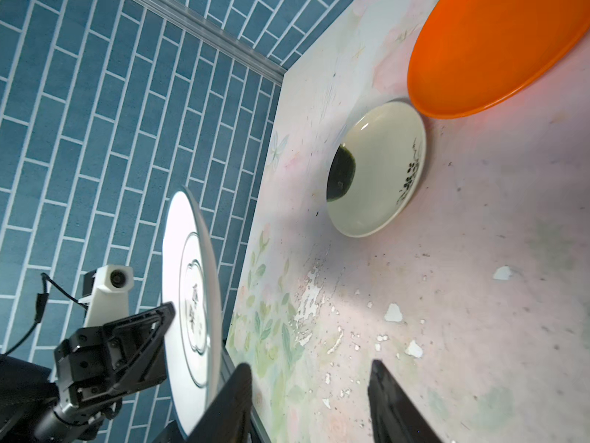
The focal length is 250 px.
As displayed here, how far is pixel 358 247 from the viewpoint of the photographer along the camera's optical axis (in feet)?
1.004

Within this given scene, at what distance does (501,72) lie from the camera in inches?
7.92

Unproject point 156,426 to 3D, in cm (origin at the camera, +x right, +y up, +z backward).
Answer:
(-35.4, -49.0, -63.2)

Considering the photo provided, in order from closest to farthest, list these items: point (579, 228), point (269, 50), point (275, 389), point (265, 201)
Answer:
point (579, 228), point (275, 389), point (265, 201), point (269, 50)

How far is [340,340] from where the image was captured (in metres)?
0.298

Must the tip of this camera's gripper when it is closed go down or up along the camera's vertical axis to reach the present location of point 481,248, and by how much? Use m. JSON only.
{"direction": "up", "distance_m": 0.034}

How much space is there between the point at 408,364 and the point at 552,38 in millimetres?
262

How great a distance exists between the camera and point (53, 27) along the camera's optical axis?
52.9 cm

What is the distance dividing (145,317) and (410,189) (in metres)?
0.291

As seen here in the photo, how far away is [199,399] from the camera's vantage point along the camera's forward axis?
18.5 cm

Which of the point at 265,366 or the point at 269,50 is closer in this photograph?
the point at 265,366

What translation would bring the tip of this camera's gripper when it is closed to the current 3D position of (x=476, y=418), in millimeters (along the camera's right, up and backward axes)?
(126, -77, -73)

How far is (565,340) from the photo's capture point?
137mm

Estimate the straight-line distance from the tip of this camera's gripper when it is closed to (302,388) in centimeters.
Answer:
29.6

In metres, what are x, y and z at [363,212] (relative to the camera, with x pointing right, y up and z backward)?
(0.088, 0.010, -0.310)

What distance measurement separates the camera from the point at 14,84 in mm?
506

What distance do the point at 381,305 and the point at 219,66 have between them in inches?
27.12

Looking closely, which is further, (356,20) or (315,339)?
(356,20)

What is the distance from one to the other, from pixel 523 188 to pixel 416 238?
0.088 meters

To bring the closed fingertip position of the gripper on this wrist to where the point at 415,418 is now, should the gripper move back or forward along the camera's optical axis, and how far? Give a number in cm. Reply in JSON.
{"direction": "back", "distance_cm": 2.8}

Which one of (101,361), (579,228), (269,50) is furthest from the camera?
(269,50)

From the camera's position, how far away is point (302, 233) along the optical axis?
1.419 ft

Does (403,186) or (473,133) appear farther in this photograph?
(403,186)

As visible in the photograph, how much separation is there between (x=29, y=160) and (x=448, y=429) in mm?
763

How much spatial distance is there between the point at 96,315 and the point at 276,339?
26.1 cm

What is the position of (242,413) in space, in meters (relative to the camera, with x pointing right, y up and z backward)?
(-0.017, -0.057, -0.078)

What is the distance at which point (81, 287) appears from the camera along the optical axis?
0.554 meters
